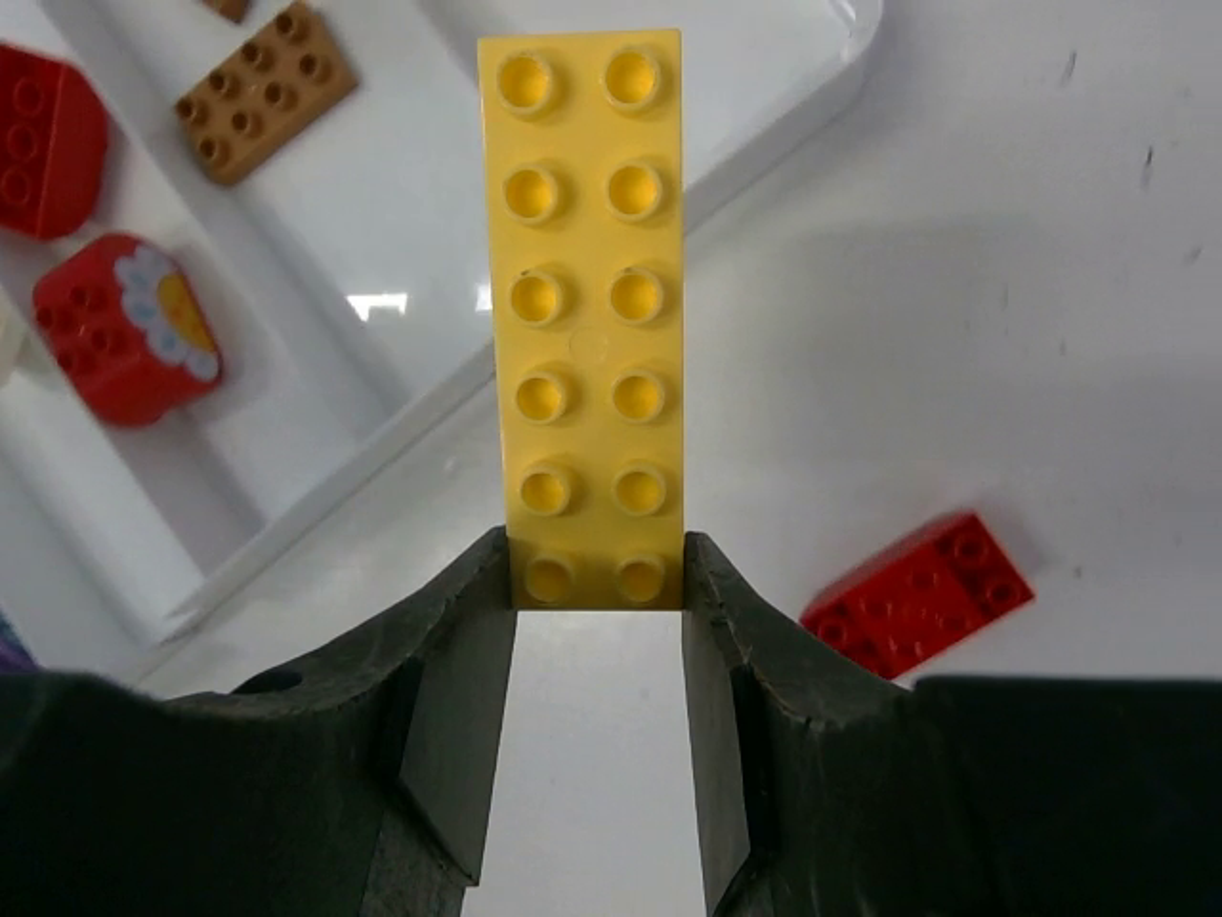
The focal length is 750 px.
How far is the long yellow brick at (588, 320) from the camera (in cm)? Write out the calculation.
True size ≈ 3.0 cm
Edge pixels: (493, 322), (682, 319)
Size in pixels = √((682 − 493)² + (322 − 319)²) = 189 px
Distance = focal length × true size / size in pixels = 750 × 3.0 / 189 = 11.9 cm
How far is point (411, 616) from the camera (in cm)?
9.8
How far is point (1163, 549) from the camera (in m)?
0.23
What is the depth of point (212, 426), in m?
0.29
